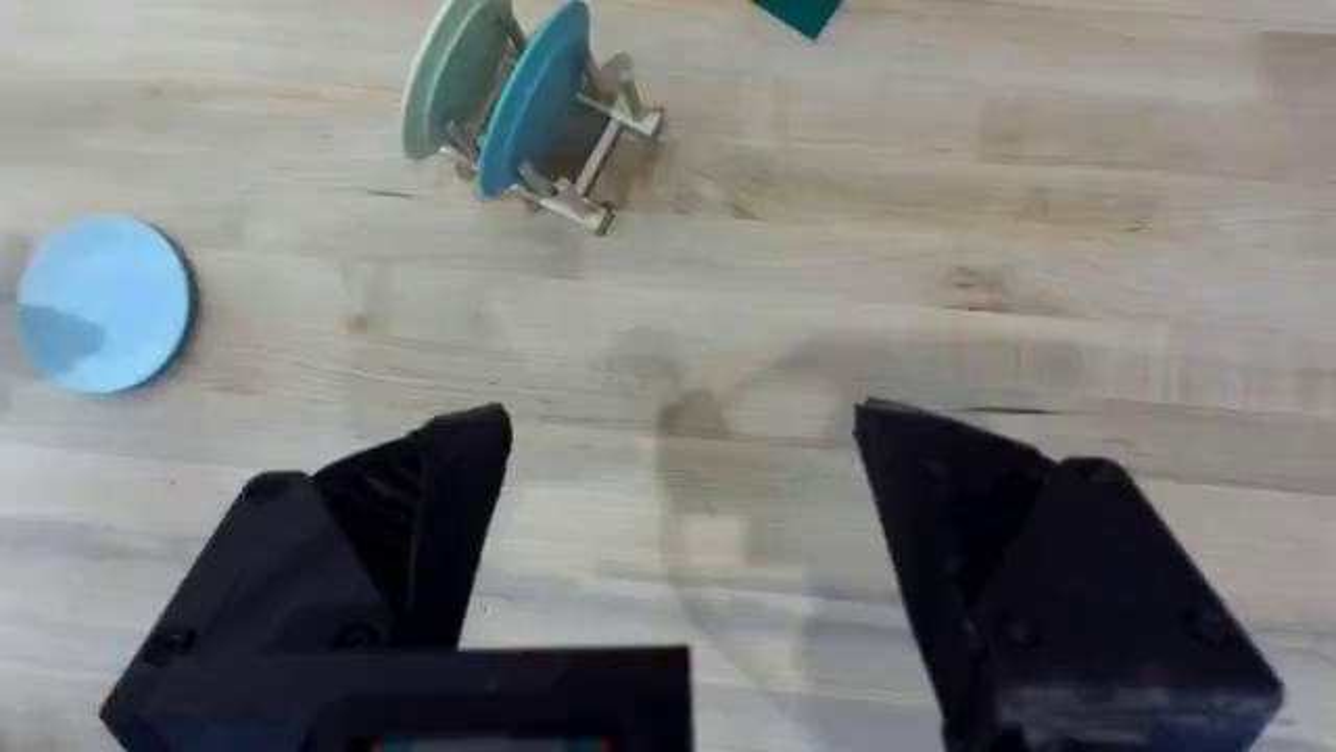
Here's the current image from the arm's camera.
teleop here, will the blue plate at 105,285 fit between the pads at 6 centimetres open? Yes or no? No.
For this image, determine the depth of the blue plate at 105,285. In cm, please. Roughly 49.2 centimetres from the viewpoint.
